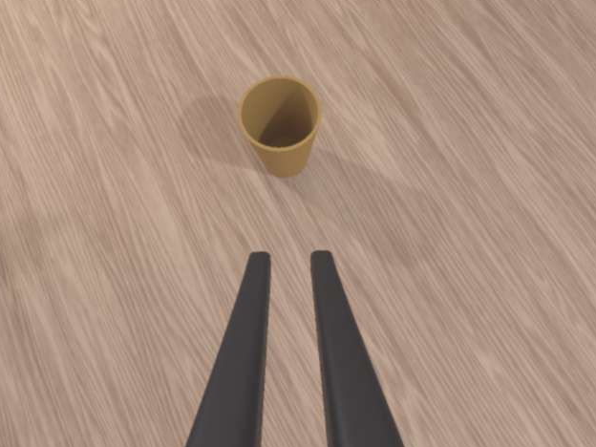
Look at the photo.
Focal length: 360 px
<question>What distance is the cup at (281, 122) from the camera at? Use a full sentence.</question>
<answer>The cup at (281, 122) sits 0.377 m from the camera.</answer>
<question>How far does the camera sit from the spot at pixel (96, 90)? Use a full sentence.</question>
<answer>The camera sees the spot at pixel (96, 90) at a depth of 0.424 m.</answer>
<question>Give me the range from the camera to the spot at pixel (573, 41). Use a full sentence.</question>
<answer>Looking through the camera, the spot at pixel (573, 41) is about 0.428 m away.</answer>
